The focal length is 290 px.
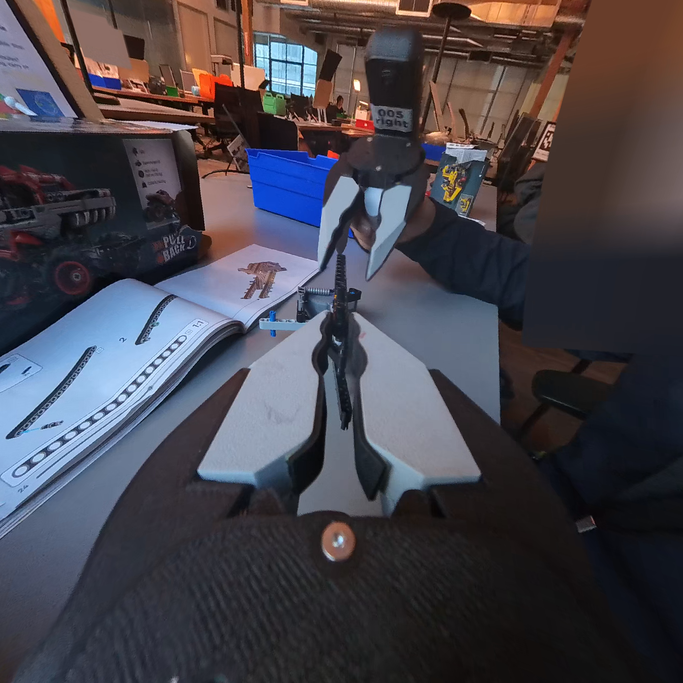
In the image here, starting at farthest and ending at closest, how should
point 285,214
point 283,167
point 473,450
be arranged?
point 285,214 > point 283,167 > point 473,450

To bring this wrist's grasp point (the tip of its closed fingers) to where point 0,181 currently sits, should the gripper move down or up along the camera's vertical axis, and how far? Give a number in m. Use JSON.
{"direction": "up", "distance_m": 0.090}

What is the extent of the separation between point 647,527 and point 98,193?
1.518 ft

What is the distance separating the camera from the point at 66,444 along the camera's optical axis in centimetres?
16.8

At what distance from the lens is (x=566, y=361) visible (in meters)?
1.664

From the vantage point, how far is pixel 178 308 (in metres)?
0.253

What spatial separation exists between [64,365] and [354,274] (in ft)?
1.082

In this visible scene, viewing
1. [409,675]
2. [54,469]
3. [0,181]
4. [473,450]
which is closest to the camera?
[409,675]

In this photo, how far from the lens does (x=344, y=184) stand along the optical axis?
28.0cm

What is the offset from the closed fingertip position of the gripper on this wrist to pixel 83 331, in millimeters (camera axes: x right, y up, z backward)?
(-210, -7, -82)

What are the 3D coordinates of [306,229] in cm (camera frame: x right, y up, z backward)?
(-6.7, 21.4, -55.0)

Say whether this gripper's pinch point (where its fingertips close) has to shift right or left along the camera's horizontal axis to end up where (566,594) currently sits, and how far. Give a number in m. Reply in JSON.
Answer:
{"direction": "right", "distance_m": 0.037}

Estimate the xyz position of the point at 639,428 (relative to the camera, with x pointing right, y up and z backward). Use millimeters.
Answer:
(221, -65, -213)

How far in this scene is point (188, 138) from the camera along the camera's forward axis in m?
0.369

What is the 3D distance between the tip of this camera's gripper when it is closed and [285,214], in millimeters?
512

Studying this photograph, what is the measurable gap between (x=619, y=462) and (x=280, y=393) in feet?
0.886

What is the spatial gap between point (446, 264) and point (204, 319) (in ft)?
1.007

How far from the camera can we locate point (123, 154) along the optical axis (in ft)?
0.834

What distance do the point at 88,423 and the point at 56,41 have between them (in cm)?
45.5

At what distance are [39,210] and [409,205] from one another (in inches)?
11.51

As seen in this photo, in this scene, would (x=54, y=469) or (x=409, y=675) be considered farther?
(x=54, y=469)

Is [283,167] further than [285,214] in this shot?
No

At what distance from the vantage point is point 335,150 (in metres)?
3.857

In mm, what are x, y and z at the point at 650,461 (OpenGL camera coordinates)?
(211, -82, -196)

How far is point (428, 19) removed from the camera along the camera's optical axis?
15.508 feet

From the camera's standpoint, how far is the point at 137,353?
0.220 m

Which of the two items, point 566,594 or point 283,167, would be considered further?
point 283,167
